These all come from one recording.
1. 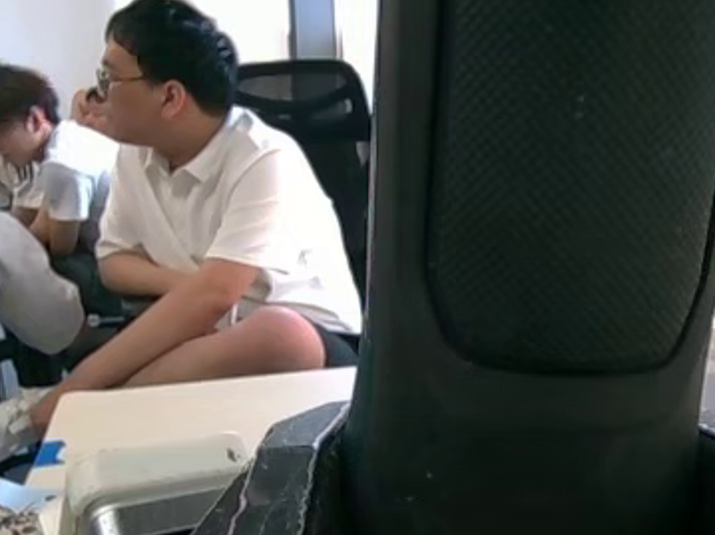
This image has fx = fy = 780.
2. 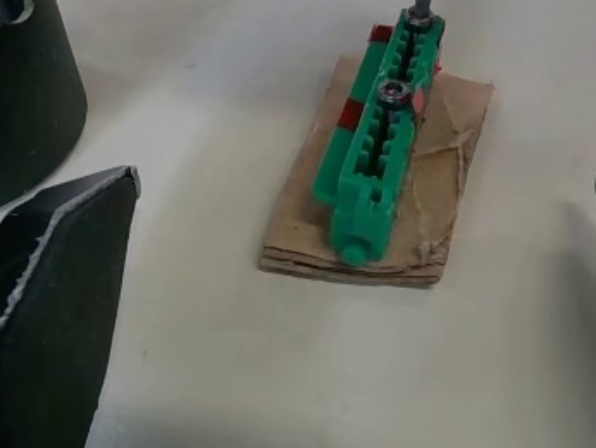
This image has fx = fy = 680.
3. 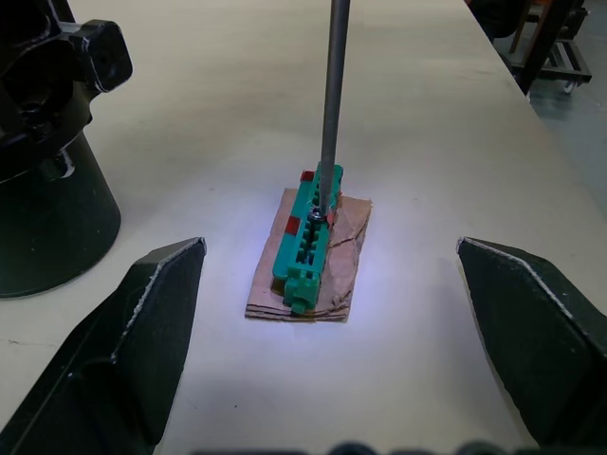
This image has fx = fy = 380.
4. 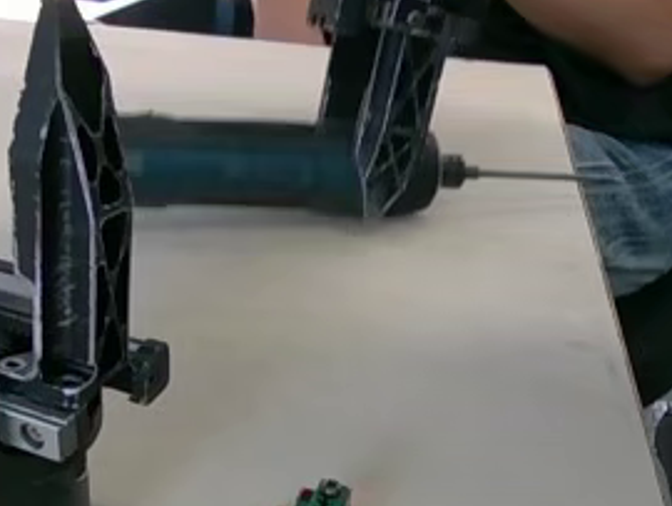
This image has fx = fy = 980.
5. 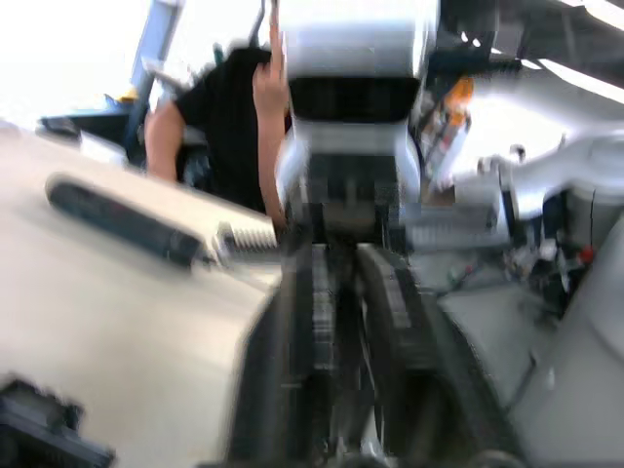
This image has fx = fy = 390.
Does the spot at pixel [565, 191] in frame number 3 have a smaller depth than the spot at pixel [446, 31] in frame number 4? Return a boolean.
true
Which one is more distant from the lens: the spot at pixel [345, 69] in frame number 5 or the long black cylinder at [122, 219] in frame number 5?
the long black cylinder at [122, 219] in frame number 5
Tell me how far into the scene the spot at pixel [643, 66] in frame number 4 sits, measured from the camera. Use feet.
3.1 ft
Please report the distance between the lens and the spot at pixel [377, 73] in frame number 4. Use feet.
1.2 ft
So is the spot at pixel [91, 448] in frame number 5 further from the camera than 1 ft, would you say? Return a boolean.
false
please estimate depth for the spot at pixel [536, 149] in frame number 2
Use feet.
0.4 ft
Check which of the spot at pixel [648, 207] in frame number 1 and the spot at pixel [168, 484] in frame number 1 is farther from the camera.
the spot at pixel [168, 484] in frame number 1
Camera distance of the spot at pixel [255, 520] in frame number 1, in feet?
0.2 ft
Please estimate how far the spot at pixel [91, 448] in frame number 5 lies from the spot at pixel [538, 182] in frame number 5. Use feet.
1.0 ft
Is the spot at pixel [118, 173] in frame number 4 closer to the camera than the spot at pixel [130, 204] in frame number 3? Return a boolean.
false
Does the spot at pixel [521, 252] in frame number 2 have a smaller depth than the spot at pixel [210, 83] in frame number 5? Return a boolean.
true
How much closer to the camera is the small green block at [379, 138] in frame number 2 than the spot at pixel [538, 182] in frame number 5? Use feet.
0.6 ft
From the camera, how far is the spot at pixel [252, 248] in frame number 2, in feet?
0.4 ft
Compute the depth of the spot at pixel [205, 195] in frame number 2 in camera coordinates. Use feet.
0.4 ft
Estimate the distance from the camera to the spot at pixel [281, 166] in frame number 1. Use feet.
4.5 ft
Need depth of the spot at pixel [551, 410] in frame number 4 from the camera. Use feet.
1.1 ft
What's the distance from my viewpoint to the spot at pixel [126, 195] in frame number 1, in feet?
4.9 ft
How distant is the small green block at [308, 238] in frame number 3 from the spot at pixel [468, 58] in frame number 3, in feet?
0.6 ft
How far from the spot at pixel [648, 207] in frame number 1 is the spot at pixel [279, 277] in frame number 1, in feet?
4.2 ft
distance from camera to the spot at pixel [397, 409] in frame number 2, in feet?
0.3 ft
